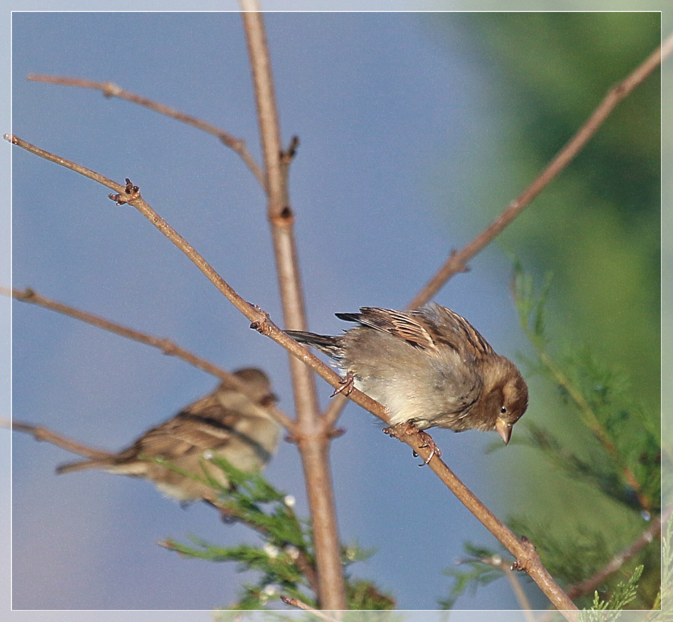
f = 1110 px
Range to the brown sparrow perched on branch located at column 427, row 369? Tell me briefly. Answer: Close to 59.1 centimetres.
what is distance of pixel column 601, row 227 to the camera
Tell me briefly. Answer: Roughly 65.1 centimetres from the viewpoint.
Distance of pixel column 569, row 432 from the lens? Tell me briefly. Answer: Close to 60.0 centimetres.
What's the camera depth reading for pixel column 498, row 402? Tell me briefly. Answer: It's about 59.7 centimetres away.
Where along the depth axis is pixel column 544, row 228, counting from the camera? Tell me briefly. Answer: Roughly 66.7 centimetres.
